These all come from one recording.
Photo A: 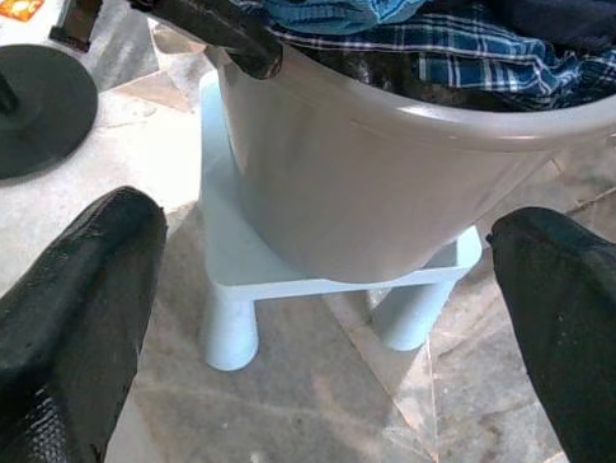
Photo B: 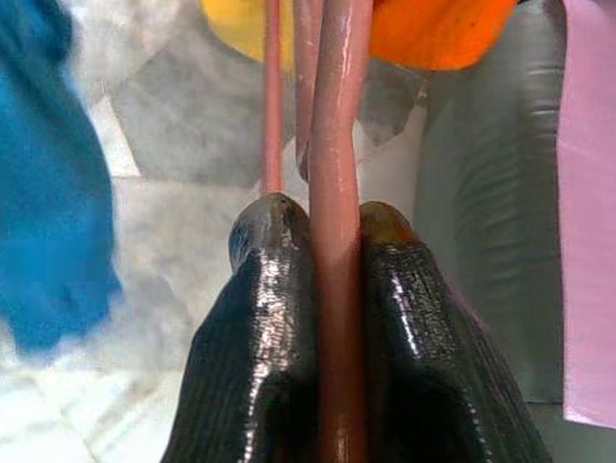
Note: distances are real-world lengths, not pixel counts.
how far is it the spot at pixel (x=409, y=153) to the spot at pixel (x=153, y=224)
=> roughly 0.529 m
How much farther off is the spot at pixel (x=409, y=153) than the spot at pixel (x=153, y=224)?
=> roughly 0.237 m
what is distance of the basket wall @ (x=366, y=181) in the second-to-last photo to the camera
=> roughly 0.298 m
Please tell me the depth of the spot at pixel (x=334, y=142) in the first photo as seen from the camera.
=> roughly 0.273 m
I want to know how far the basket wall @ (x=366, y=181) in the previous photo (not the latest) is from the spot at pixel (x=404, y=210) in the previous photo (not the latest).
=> roughly 0.042 m
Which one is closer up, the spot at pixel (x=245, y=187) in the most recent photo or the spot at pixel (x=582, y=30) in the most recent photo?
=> the spot at pixel (x=582, y=30) in the most recent photo
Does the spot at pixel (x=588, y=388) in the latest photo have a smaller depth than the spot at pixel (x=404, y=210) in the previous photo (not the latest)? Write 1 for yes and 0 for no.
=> 0
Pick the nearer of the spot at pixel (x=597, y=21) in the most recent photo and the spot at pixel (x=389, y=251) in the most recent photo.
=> the spot at pixel (x=389, y=251) in the most recent photo
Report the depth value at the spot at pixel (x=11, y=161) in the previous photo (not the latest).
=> roughly 0.812 m
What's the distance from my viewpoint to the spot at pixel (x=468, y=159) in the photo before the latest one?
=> roughly 0.262 m
